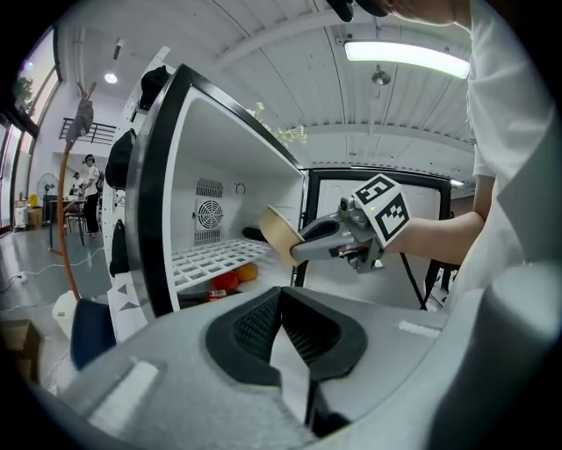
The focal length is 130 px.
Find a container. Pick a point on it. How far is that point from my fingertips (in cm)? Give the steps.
Where the fingertips would meet: at (290, 284), depth ≈ 11.0 cm
Container: at (279, 236), depth ≈ 21.4 cm
Ahead = object depth − fingertip depth = 21.4 − 11.0 = 10.4 cm
Right of the fingertips ≈ -1.1 cm
Down from the fingertips ≈ -3.2 cm
Total distance = √(ahead² + right² + down²) = √(10.4² + (-1.1)² + (-3.2)²) = 10.9 cm
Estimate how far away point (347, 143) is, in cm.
269.1
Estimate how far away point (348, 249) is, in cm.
19.1
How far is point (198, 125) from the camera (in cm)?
14.3
